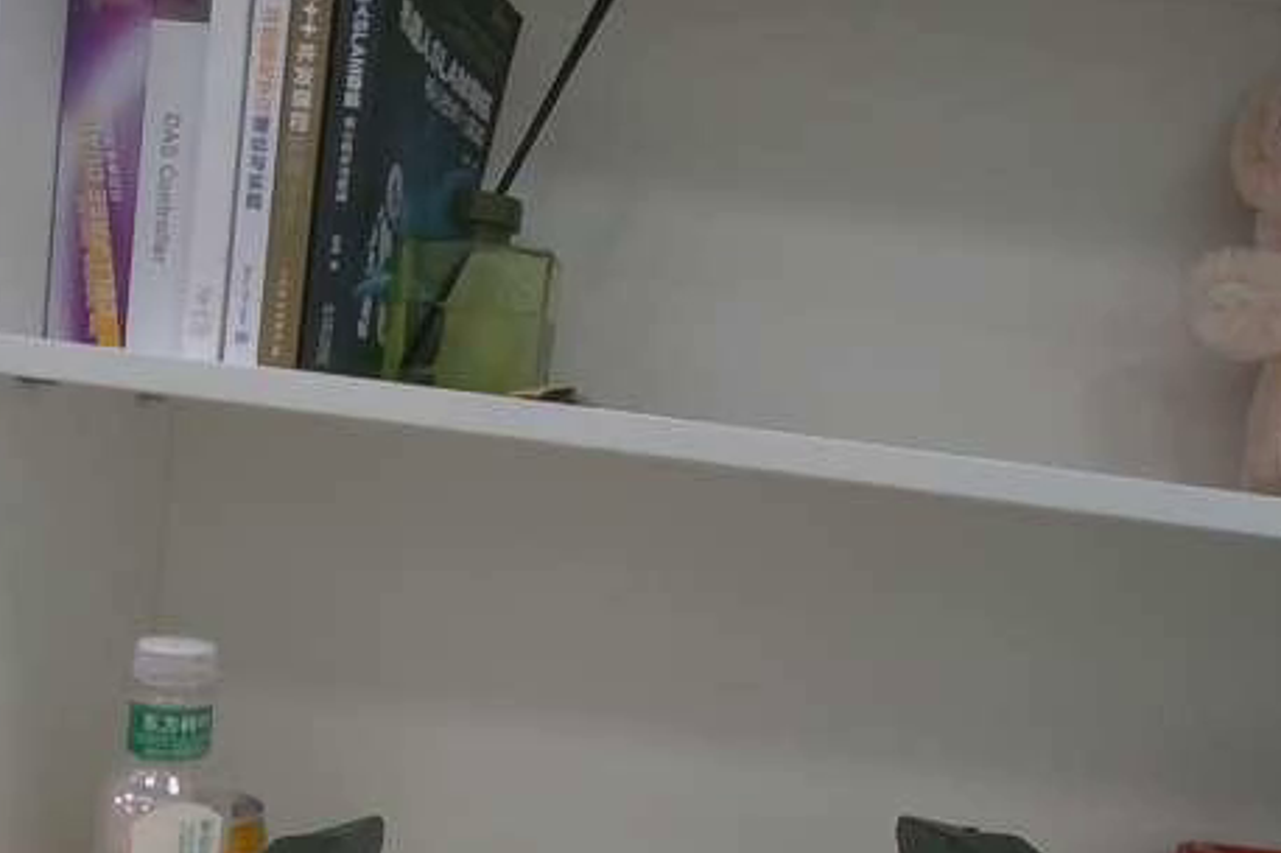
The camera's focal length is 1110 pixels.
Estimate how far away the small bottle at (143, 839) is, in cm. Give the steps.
Physical size ≈ 5.9 cm
Opposite edges: (98, 836), (221, 846)
Apparent size = √((221 - 98)² + (846 - 836)²) = 123 px
Distance from the camera = focal length × physical size / apparent size = 1110 × 5.9 / 123 = 53.2 cm
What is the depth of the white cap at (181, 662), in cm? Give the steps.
Physical size ≈ 3.9 cm
Opposite edges: (135, 662), (216, 662)
Apparent size = 216 - 135 = 81 px
Distance from the camera = focal length × physical size / apparent size = 1110 × 3.9 / 81 = 53.4 cm
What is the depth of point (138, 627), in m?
0.74
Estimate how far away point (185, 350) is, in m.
0.56
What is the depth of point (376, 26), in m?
0.55
